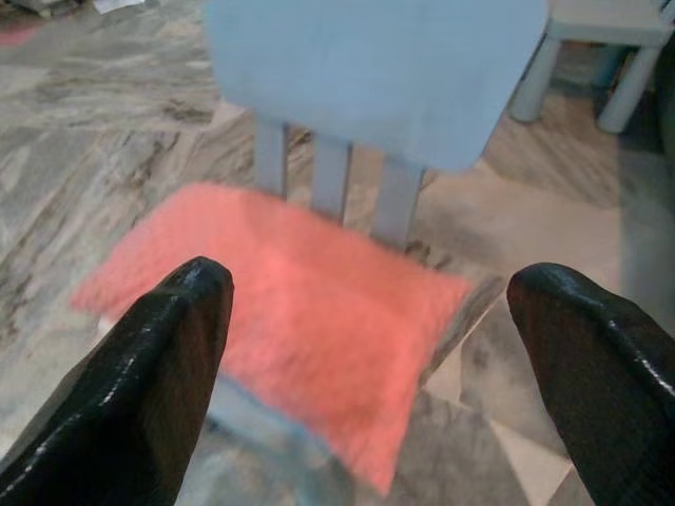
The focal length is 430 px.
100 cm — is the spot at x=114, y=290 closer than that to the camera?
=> Yes.
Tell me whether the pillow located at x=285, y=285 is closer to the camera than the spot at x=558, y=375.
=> No.
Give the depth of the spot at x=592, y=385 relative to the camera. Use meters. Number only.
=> 0.073
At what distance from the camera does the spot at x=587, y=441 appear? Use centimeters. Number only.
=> 7.5
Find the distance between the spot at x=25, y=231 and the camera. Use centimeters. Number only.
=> 102.0
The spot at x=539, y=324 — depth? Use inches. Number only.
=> 3.6
